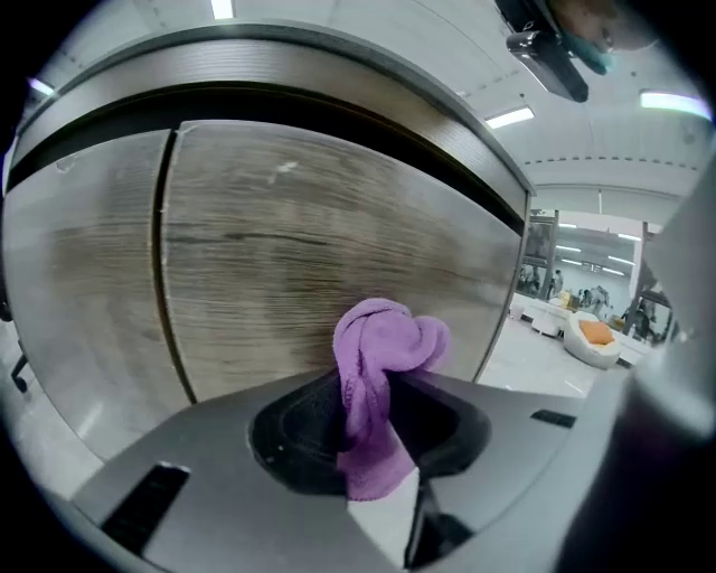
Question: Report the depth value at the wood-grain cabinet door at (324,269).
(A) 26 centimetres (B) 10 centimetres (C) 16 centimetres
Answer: B

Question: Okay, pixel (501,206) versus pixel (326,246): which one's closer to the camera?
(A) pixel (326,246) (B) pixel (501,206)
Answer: A

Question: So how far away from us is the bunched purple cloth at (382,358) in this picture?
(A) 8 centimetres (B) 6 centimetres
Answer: A

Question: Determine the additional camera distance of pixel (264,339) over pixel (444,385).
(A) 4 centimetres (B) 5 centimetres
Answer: A

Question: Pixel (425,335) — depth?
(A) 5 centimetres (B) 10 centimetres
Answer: B

